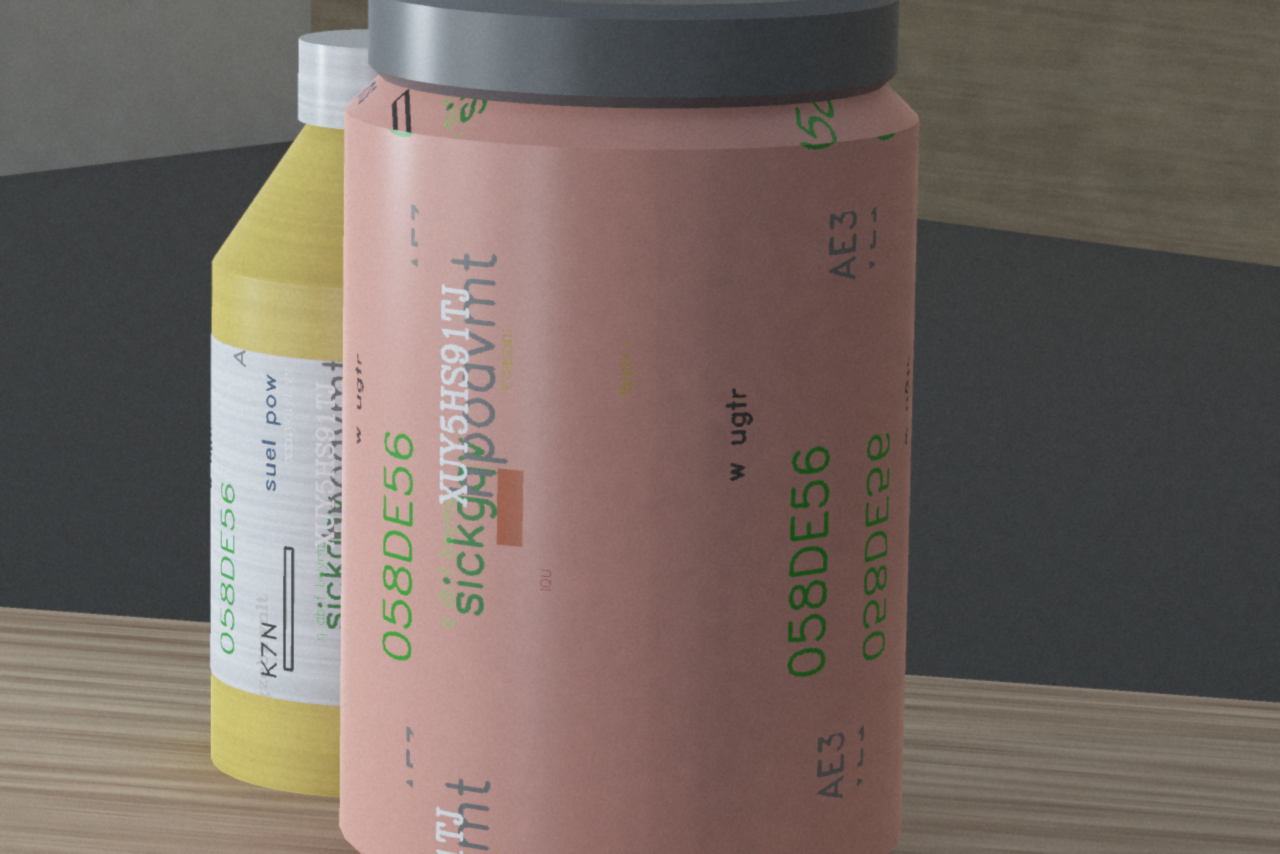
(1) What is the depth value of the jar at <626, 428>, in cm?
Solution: 78.2
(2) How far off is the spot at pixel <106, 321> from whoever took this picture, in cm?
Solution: 377.2
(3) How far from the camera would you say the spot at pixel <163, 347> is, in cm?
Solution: 366.9
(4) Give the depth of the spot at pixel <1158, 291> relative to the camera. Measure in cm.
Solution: 398.4
